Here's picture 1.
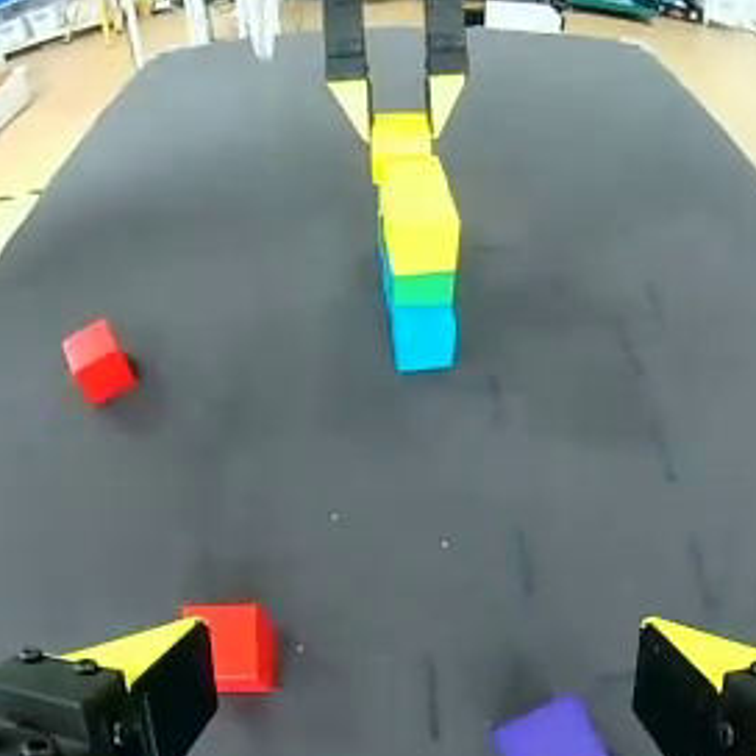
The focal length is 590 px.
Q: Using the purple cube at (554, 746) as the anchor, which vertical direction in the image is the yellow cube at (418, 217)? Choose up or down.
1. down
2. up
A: 2. up
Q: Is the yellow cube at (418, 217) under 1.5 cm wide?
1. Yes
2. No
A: 2. No
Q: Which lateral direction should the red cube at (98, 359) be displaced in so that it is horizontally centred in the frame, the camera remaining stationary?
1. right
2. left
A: 1. right
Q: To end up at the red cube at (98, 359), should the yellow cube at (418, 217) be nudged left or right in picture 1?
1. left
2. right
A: 1. left
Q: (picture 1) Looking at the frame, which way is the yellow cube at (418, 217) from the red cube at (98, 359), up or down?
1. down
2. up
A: 2. up
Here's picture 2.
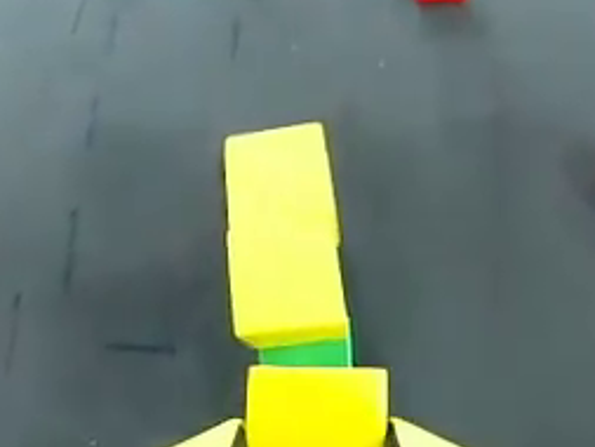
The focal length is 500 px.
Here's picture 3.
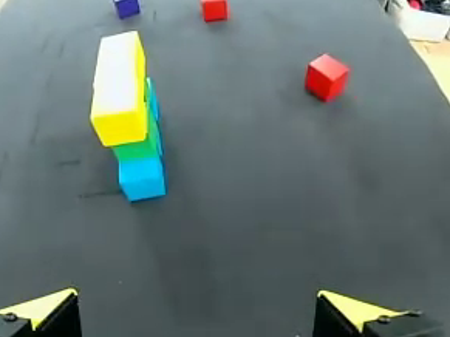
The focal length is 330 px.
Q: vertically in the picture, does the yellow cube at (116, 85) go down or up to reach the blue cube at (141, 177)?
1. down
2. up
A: 1. down
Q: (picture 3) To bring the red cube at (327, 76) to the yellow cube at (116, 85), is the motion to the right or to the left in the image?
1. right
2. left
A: 2. left
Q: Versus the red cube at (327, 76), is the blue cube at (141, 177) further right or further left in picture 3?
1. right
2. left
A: 2. left
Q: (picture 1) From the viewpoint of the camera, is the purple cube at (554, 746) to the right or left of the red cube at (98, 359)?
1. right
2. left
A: 1. right
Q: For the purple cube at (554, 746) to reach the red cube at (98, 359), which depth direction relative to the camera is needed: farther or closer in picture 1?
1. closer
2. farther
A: 2. farther
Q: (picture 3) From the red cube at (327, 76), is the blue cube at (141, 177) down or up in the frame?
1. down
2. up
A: 1. down
